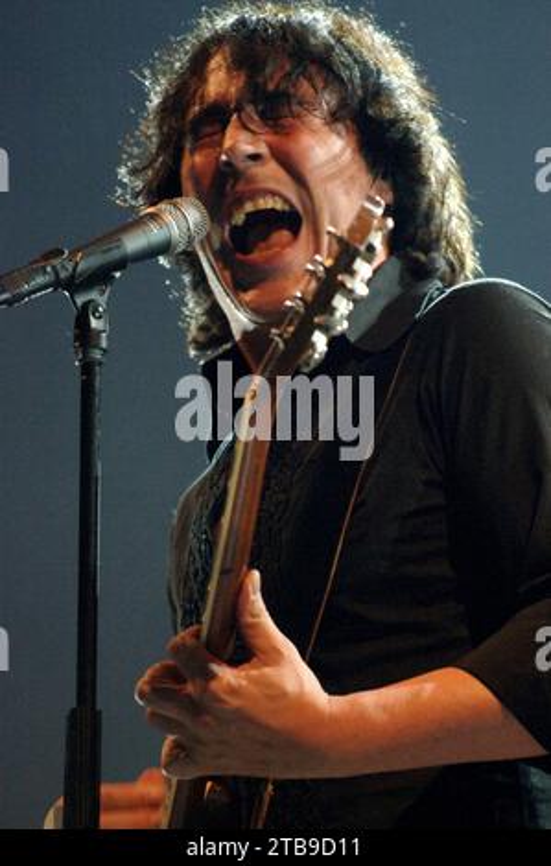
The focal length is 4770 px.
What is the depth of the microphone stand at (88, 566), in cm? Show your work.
Opposite edges: (91, 280), (77, 828)
Real span ≈ 30.1 cm
Span in pixels = √((91 − 77)² + (828 − 280)²) = 548 px
Depth = focal length × real span / span in pixels = 4770 × 30.1 / 548 = 262.0 cm
